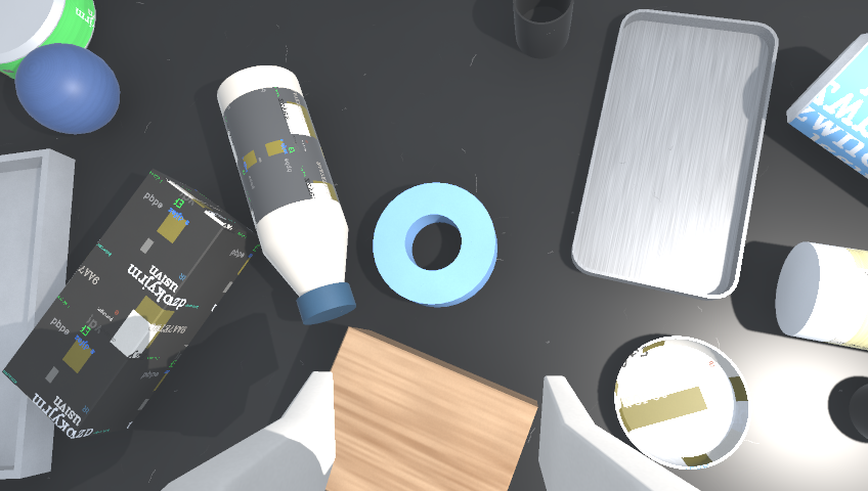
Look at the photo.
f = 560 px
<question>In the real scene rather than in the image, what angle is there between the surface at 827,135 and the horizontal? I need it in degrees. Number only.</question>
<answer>85</answer>
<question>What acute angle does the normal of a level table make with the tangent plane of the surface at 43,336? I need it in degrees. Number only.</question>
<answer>90</answer>
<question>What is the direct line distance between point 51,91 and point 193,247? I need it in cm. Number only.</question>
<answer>13.9</answer>
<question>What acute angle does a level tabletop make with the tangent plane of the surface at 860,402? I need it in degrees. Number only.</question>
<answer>88</answer>
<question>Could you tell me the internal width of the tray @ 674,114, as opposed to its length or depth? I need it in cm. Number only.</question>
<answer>8.1</answer>
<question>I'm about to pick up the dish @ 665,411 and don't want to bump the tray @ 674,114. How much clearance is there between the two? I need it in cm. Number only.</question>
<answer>2.2</answer>
